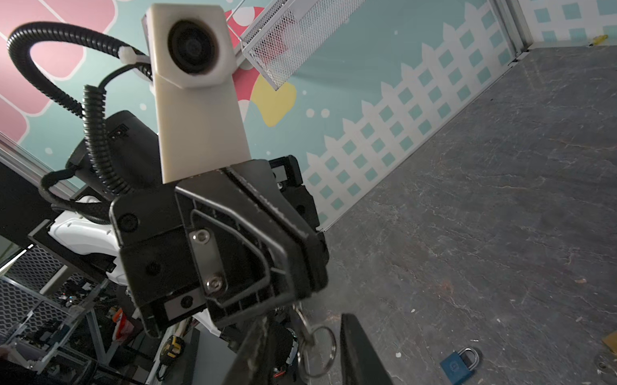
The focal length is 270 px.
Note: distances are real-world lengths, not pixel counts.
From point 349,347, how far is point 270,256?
0.108 ft

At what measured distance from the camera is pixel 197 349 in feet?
2.46

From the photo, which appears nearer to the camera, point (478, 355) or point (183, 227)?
point (183, 227)

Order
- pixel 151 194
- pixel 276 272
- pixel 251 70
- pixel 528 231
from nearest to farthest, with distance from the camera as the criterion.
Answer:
pixel 276 272, pixel 151 194, pixel 528 231, pixel 251 70

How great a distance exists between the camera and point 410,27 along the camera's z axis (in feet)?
1.97

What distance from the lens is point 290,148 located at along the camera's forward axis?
67.9 centimetres

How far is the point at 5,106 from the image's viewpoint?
0.57 metres

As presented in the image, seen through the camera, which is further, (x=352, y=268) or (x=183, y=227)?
(x=352, y=268)

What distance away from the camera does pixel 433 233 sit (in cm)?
45.8

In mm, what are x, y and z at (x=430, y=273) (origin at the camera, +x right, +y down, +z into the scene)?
(187, 115, 419)

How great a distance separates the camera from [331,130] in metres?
0.67

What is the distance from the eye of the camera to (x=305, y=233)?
0.257 feet

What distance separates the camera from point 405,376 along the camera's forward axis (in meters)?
0.35

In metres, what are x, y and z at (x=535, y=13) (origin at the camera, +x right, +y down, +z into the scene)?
(0.486, -0.360, 0.563)

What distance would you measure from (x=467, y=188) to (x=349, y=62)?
36.1 centimetres

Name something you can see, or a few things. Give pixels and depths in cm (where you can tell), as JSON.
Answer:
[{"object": "small blue padlock", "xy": [459, 364], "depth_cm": 31.5}, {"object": "small silver metal key", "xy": [306, 327]}]

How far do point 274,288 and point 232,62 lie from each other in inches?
4.03

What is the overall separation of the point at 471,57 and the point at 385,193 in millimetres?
383
